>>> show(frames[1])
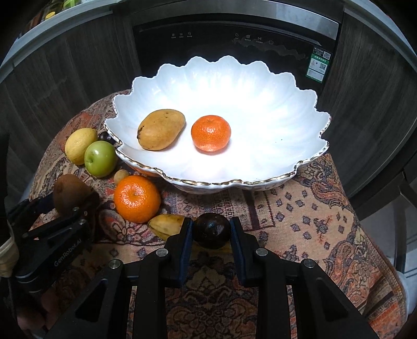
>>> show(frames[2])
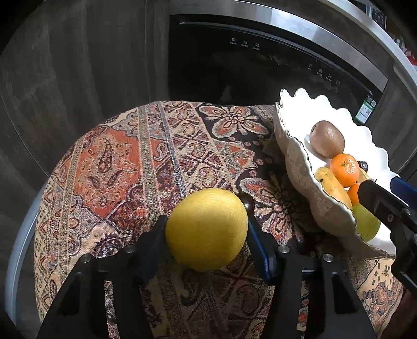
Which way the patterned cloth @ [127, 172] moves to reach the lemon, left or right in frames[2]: right.
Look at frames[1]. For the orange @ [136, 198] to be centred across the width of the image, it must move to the right.
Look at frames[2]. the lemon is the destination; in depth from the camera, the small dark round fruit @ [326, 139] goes closer
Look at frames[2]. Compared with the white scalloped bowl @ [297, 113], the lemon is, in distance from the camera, closer.
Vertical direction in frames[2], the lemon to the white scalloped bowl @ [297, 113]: up.
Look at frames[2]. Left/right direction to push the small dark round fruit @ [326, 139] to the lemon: left.
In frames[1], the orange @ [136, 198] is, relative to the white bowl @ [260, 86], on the left.
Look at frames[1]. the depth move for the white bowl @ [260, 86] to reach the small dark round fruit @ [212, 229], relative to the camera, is closer
